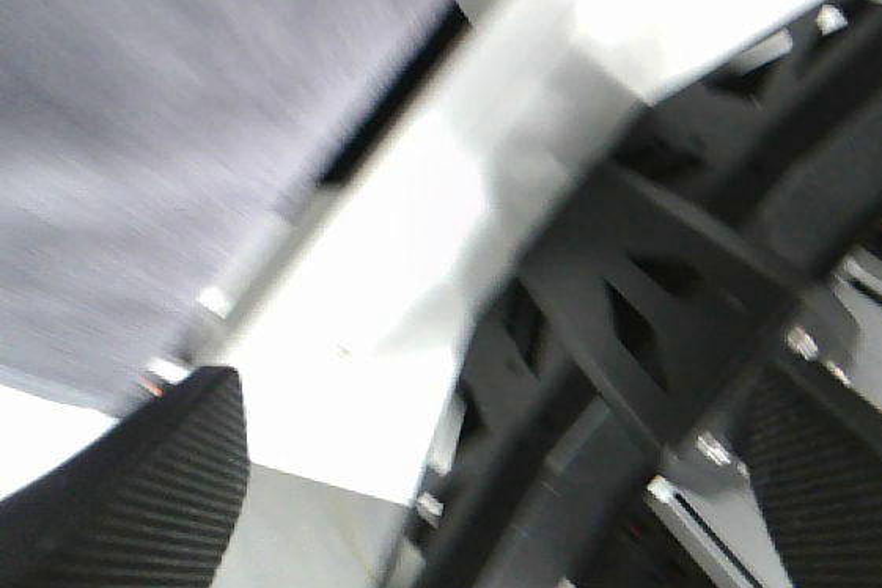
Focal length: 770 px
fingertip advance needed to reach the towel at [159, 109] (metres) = 0.071
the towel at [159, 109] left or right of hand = left
